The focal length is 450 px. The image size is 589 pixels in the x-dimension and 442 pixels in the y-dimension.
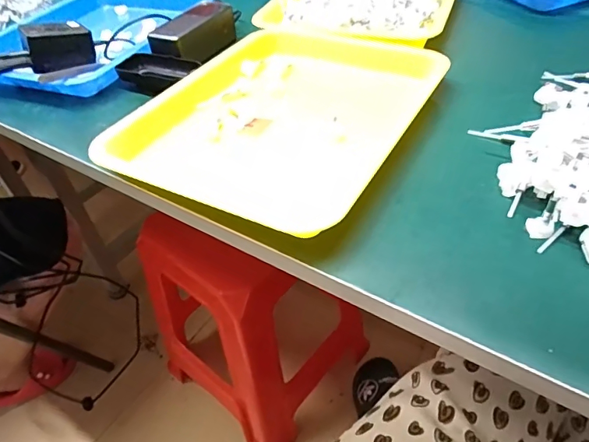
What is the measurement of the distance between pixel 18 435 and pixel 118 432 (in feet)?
0.76

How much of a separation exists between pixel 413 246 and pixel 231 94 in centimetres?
29.9

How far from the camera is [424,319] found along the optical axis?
299mm

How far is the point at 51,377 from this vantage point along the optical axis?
1.04 meters

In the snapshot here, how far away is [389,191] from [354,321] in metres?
0.62

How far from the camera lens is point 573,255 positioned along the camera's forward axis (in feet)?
1.07

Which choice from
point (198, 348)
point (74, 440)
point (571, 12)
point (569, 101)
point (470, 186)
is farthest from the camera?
point (198, 348)

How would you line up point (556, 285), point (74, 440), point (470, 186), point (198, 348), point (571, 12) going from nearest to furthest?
1. point (556, 285)
2. point (470, 186)
3. point (571, 12)
4. point (74, 440)
5. point (198, 348)

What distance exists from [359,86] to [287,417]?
2.152ft

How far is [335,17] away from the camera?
62.0 centimetres

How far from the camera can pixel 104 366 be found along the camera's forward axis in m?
1.10

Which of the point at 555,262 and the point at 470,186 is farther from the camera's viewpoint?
the point at 470,186

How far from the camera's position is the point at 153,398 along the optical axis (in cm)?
102.1

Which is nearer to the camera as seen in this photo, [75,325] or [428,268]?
[428,268]

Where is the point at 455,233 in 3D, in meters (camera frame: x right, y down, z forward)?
(0.125, 0.010, 0.350)

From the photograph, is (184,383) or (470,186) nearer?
(470,186)

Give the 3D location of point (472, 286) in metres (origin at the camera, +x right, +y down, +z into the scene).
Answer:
(0.124, 0.046, 0.314)

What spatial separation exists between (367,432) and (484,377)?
4.90 inches

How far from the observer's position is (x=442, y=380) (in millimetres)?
439

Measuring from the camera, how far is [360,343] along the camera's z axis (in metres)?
1.02

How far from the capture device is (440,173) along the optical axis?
0.41 meters

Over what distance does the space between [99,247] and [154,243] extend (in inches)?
19.23

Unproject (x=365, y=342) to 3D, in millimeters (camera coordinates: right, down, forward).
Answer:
(165, 284, 1059)
